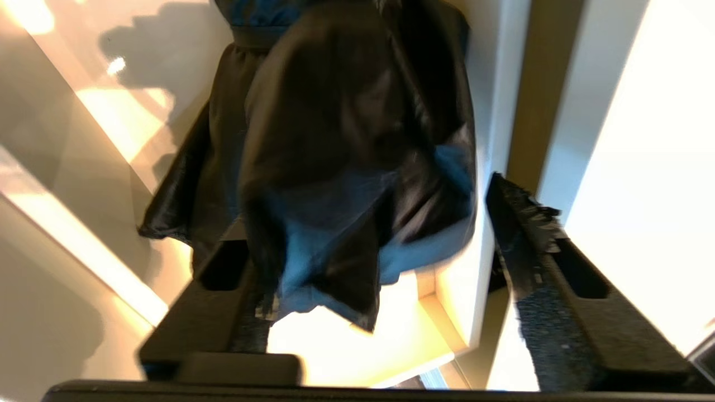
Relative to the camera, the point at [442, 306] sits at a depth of 0.377 metres.
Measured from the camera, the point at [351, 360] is 0.364 metres away.
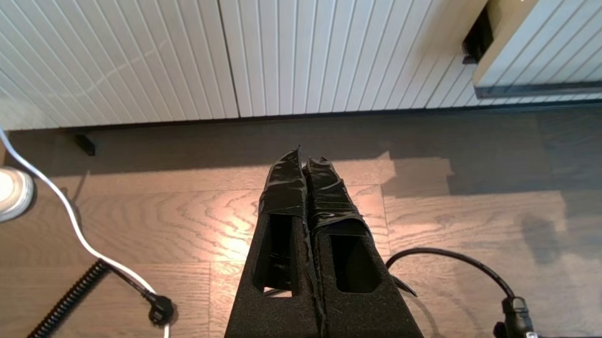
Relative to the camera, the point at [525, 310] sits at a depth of 0.539 metres.
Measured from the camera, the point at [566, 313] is 0.720 metres away.
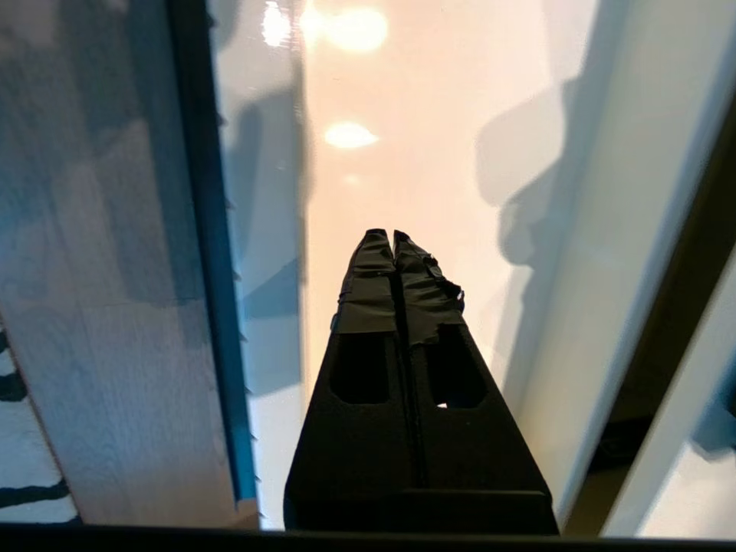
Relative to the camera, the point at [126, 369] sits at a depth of 0.606 metres.
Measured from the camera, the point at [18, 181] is 0.465 metres away.
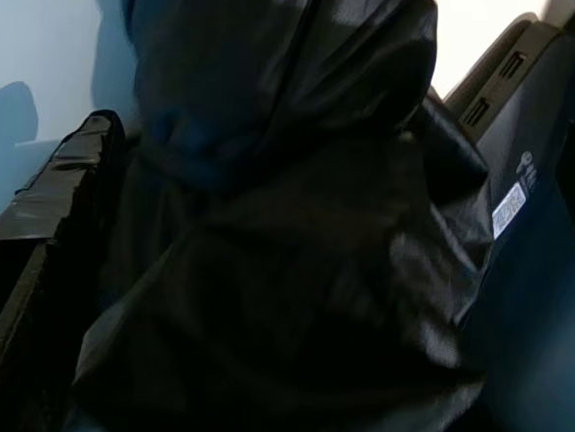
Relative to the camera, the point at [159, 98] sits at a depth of 0.143 metres.
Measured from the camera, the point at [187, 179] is 0.151 metres away.
